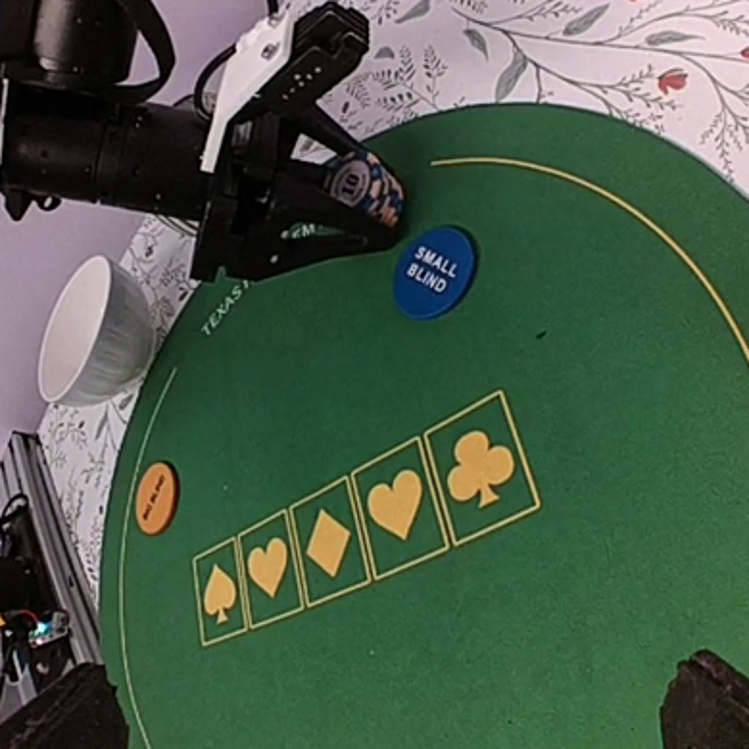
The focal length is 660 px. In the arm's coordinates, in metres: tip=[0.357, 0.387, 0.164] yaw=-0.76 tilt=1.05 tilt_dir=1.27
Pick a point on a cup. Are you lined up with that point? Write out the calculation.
Cup: at (98, 344)
Spot straight below the gripper: (662, 659)
Gap right in the image ≈ -0.321 m
Gap up in the image ≈ 0.211 m
Image right, in the arm's axes = (cos(yaw), sin(yaw)) = (cos(-0.76), sin(-0.76)) = (0.725, -0.689)
Image up, in the arm's axes = (-sin(yaw), cos(yaw)) = (0.689, 0.725)
Move = gap right × image right + gap up × image up = -0.321 × (0.725, -0.689) + 0.211 × (0.689, 0.725) = (-0.087, 0.374) m
Target = tip + move = (0.357, 0.387) + (-0.087, 0.374) = (0.270, 0.761) m
Distance to move = √((-0.087)² + 0.374²) = 0.384 m
Lined up (within 0.02 m)? 0.384 ≥ 0.02, so no
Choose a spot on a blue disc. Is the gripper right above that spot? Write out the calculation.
Blue disc: at (434, 271)
Spot straight below the gripper: (662, 659)
Gap right in the image ≈ -0.080 m
Gap up in the image ≈ 0.189 m
Image right, in the arm's axes = (cos(yaw), sin(yaw)) = (cos(-0.76), sin(-0.76)) = (0.725, -0.689)
Image up, in the arm's axes = (-sin(yaw), cos(yaw)) = (0.689, 0.725)
Move = gap right × image right + gap up × image up = -0.080 × (0.725, -0.689) + 0.189 × (0.689, 0.725) = (0.072, 0.192) m
Target = tip + move = (0.357, 0.387) + (0.072, 0.192) = (0.429, 0.579) m
Distance to move = √(0.072² + 0.192²) = 0.205 m
Lined up (within 0.02 m)? 0.205 ≥ 0.02, so no
